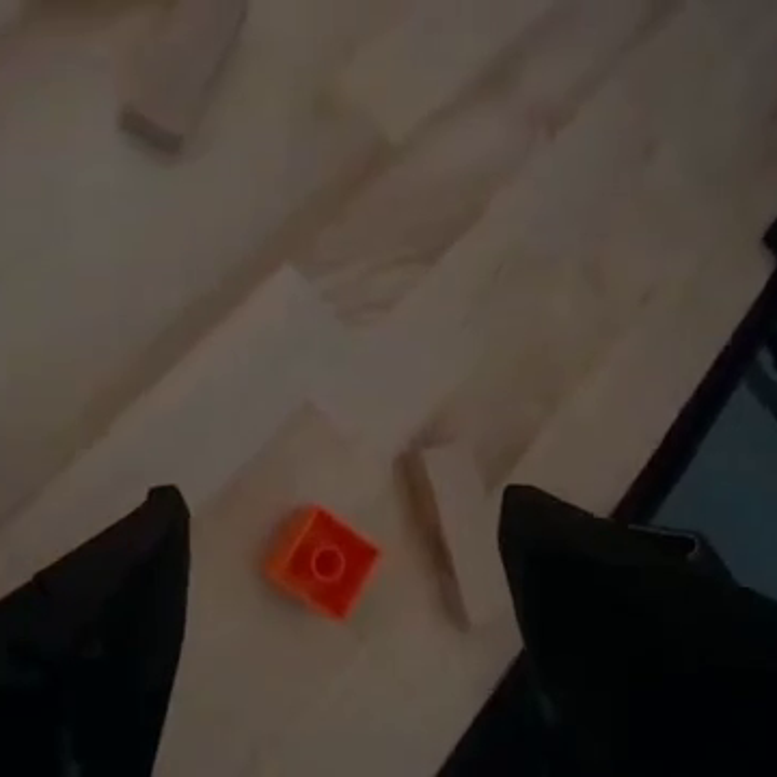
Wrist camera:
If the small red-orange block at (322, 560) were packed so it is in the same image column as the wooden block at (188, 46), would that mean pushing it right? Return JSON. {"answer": "no"}
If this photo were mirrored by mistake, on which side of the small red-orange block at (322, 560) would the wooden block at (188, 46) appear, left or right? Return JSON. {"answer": "right"}
